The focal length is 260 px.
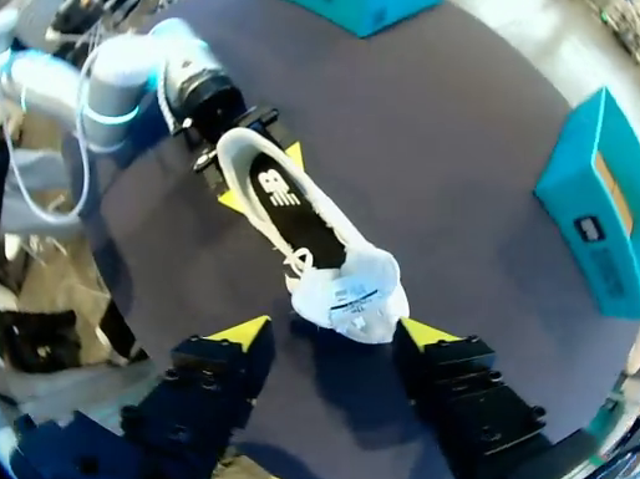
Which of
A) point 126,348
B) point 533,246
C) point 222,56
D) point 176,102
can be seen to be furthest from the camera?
point 126,348

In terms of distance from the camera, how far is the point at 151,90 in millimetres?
299

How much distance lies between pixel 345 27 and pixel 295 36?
96 millimetres

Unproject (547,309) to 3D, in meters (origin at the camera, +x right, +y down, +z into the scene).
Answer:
(0.380, 0.127, 0.308)

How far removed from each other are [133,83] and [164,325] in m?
0.352

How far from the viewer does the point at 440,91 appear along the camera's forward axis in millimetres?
355

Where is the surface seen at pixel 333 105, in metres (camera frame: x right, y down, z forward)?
(0.018, -0.203, 0.359)

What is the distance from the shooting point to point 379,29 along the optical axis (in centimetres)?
37.0

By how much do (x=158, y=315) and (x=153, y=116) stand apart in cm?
35.0

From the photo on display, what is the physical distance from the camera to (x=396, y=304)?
0.271m

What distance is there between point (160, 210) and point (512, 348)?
1.958 feet

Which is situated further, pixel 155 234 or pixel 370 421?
pixel 155 234

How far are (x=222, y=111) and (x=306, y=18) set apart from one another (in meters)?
0.325

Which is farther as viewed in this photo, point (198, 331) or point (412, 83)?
point (412, 83)

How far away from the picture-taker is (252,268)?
1.113 ft

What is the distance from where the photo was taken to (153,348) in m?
0.332

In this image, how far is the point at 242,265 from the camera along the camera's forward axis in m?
0.340

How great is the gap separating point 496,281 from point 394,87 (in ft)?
1.124

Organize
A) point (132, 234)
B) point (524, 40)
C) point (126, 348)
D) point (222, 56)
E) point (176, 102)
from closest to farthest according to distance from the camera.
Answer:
point (176, 102), point (132, 234), point (222, 56), point (524, 40), point (126, 348)

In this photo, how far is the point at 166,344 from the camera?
332 mm

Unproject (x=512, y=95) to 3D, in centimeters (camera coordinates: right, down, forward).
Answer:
(37.2, -27.7, 35.0)

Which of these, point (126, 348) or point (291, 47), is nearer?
point (291, 47)

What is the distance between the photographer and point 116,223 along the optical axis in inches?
14.06
